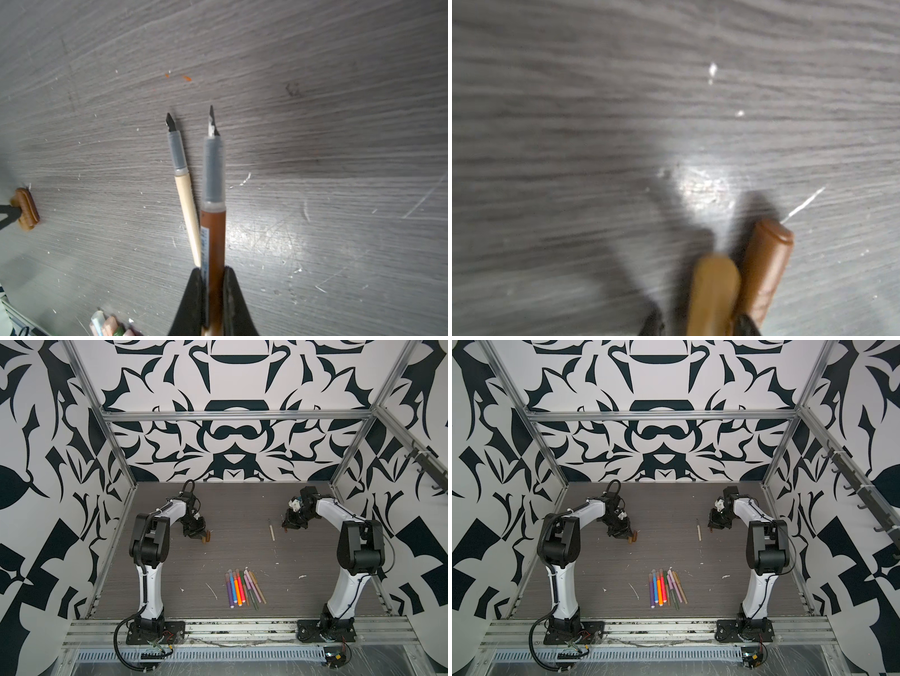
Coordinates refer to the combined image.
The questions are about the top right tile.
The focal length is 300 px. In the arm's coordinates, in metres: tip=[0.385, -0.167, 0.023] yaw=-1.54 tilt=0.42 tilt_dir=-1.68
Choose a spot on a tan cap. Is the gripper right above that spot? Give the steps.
Tan cap: pixel (704, 324)
Spot straight below the gripper: (693, 334)
Offset right in the picture ~ 0.002 m
Offset up in the picture ~ 0.009 m
Picture right, in the arm's axes = (cos(yaw), sin(yaw)) = (cos(-1.54), sin(-1.54)) = (0.031, -1.000)
Picture up, in the arm's axes = (-sin(yaw), cos(yaw)) = (1.000, 0.031)
Move = offset right * picture right + offset up * picture up = 0.002 * (0.031, -1.000) + 0.009 * (1.000, 0.031) = (0.009, -0.002) m
Target = tip + move = (0.385, -0.167) + (0.009, -0.002) = (0.394, -0.169) m
Length of the move = sqrt(0.009**2 + (-0.002)**2) = 0.009 m
Lined up (within 0.02 m)? 0.009 < 0.02, so yes
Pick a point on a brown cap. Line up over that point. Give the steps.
Brown cap: pixel (763, 274)
Spot straight below the gripper: (693, 334)
Offset right in the picture ~ 0.021 m
Offset up in the picture ~ 0.021 m
Picture right, in the arm's axes = (cos(yaw), sin(yaw)) = (cos(-1.54), sin(-1.54)) = (0.031, -1.000)
Picture up, in the arm's axes = (-sin(yaw), cos(yaw)) = (1.000, 0.031)
Move = offset right * picture right + offset up * picture up = 0.021 * (0.031, -1.000) + 0.021 * (1.000, 0.031) = (0.022, -0.020) m
Target = tip + move = (0.385, -0.167) + (0.022, -0.020) = (0.407, -0.187) m
Length of the move = sqrt(0.022**2 + (-0.020)**2) = 0.030 m
Lined up before moving (within 0.02 m)? 0.030 >= 0.02, so no
